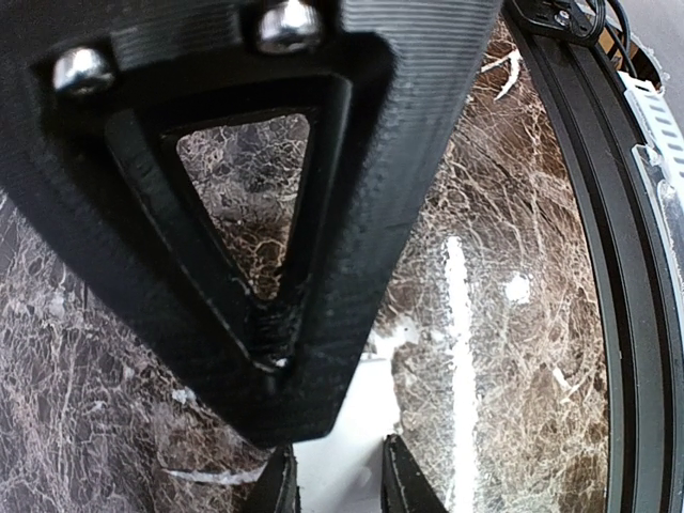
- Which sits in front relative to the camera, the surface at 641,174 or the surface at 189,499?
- The surface at 189,499
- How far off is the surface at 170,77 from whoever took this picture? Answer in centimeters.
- 3.4 cm
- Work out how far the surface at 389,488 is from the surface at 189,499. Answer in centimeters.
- 7.5 cm
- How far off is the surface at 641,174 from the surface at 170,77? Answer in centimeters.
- 22.9 cm
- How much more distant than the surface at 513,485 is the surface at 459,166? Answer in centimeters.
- 4.5 cm
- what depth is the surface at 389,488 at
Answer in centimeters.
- 9.7 cm
